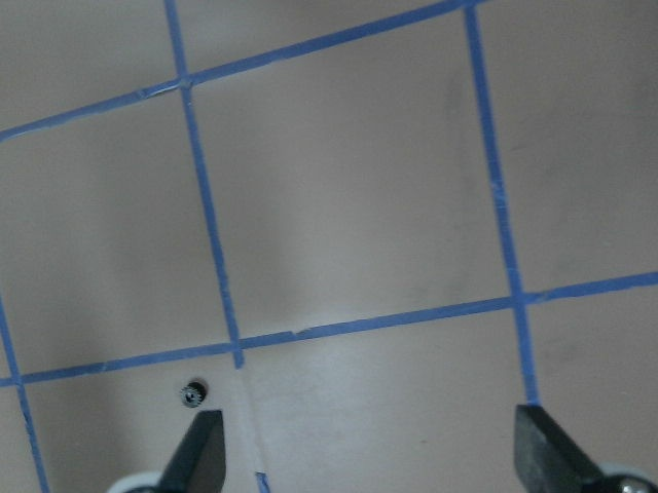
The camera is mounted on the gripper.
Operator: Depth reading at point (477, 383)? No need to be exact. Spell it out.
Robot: forty centimetres
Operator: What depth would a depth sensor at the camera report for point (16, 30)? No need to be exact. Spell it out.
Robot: forty-four centimetres
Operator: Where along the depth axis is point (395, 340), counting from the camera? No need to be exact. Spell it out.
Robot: forty centimetres
